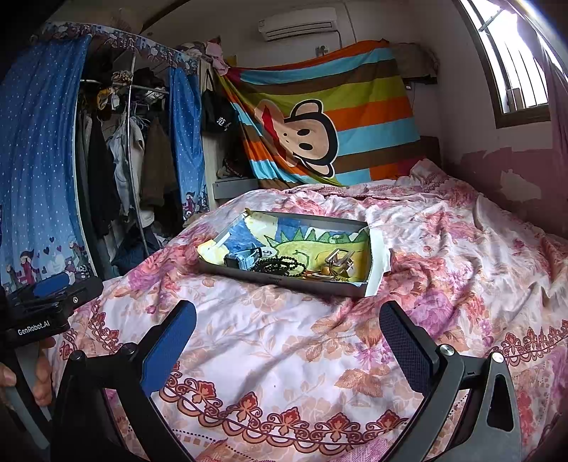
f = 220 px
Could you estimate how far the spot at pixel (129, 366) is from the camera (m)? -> 0.053 m
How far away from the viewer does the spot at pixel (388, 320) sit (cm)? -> 9.6 cm
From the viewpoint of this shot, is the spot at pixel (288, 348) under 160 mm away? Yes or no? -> no
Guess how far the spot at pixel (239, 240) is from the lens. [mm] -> 548 mm
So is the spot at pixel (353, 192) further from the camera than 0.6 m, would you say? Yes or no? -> yes
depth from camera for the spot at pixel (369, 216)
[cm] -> 80.1 cm
